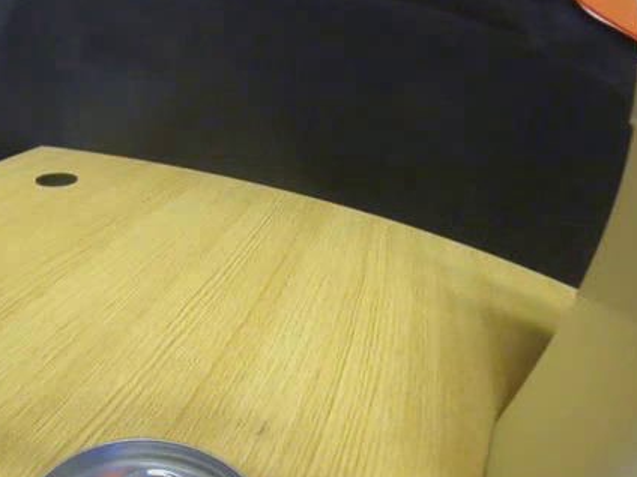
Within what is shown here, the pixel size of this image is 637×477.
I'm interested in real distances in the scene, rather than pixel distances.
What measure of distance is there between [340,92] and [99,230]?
32.4cm

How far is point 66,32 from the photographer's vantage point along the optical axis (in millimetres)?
517

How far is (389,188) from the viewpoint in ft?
1.936

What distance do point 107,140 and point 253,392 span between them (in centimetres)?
49.3

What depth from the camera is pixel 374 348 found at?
0.338 meters

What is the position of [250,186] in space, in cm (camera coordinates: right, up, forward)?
(-8.1, 7.2, 59.0)

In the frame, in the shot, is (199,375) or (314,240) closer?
(199,375)

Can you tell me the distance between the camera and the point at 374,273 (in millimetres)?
448

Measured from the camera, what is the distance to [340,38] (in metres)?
0.514

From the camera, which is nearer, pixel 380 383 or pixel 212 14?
pixel 380 383

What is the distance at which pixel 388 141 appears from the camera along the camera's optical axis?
1.859ft

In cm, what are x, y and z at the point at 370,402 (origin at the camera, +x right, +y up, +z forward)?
(3.7, -11.1, 28.4)

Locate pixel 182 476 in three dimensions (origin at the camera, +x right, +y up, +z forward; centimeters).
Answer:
(-2.8, -6.0, 9.2)

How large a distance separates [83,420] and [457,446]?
8.85 inches

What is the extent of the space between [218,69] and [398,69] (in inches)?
8.32

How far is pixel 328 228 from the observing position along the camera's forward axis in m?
0.519

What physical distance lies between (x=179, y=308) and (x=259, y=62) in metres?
0.365

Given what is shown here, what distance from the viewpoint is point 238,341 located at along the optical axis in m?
0.305

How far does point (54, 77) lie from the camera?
1.773 feet

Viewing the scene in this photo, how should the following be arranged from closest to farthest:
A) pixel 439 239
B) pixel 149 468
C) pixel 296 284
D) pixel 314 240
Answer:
pixel 149 468, pixel 296 284, pixel 314 240, pixel 439 239

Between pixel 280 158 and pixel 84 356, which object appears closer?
pixel 84 356

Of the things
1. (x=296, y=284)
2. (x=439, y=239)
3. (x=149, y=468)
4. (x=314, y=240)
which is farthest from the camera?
(x=439, y=239)

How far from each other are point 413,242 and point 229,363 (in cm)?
32.9
